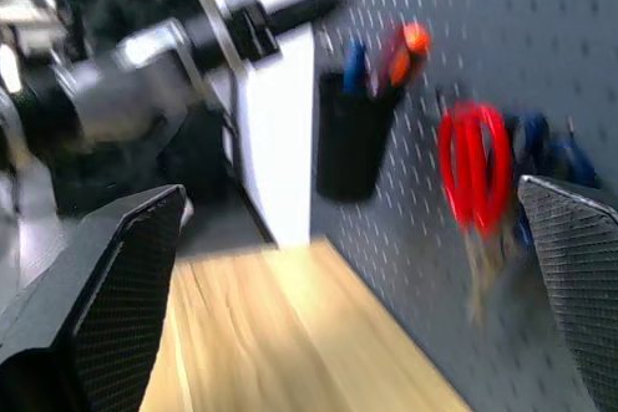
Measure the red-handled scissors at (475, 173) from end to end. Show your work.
True span: about 8.2 cm
Edge pixels: (475, 103), (475, 228)
Span in pixels = 228 - 103 = 125 px
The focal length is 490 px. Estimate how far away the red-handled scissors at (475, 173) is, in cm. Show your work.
Depth = focal length * true span / span in pixels = 490 * 8.2 / 125 = 32.1 cm
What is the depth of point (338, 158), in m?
0.425
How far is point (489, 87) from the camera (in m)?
0.373
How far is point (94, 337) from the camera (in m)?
0.064
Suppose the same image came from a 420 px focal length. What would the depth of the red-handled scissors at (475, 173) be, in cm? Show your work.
Depth = focal length * true span / span in pixels = 420 * 8.2 / 125 = 27.6 cm
